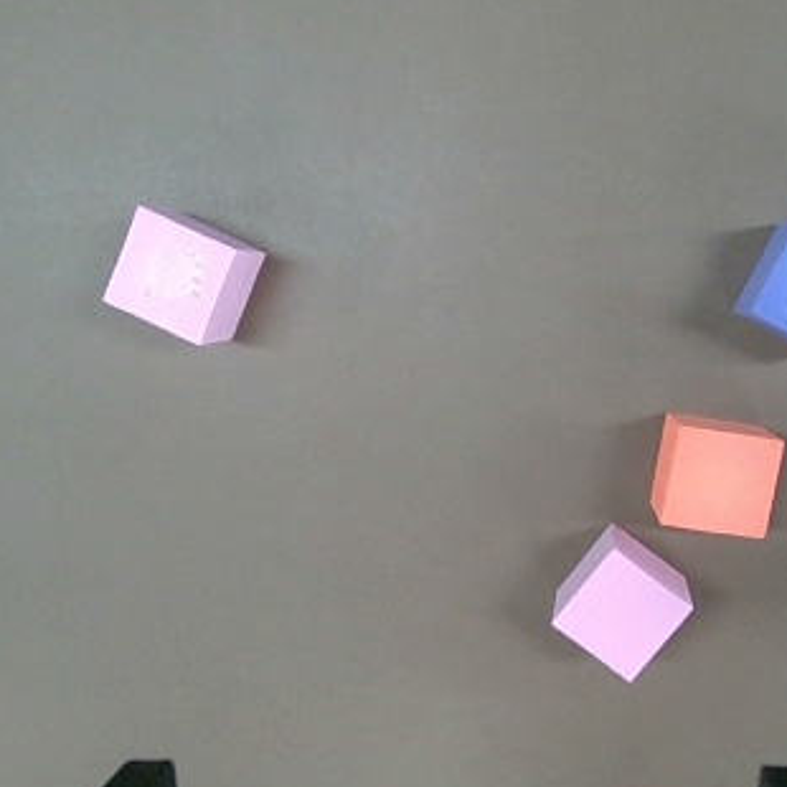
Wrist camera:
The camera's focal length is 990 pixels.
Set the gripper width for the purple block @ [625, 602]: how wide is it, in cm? 6.7 centimeters
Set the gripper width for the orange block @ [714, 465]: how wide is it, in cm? 7.1 centimeters
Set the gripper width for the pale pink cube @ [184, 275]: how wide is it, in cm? 7.4 centimeters
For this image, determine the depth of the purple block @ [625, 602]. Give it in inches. 22.9 inches
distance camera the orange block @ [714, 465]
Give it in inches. 22.4 inches
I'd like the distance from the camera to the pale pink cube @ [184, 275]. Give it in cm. 56.2 centimeters
